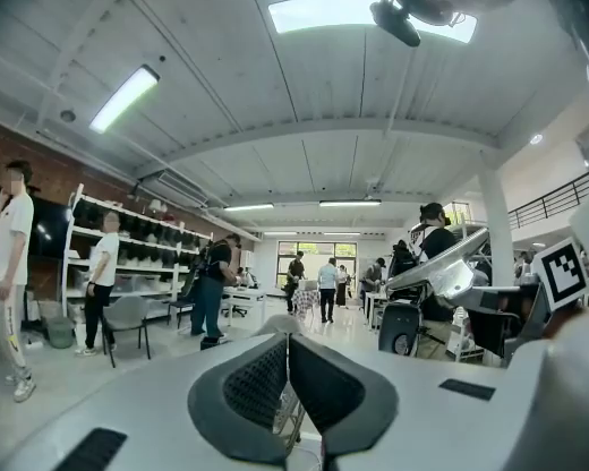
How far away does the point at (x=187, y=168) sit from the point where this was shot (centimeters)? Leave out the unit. 277.2
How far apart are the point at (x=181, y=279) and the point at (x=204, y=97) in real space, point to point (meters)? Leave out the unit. 3.204
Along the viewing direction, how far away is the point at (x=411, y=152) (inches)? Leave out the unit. 84.0
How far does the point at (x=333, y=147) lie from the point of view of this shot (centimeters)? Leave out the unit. 230.3
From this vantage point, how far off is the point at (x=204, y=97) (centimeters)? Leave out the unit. 146.0
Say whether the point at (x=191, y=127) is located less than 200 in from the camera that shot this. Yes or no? Yes.
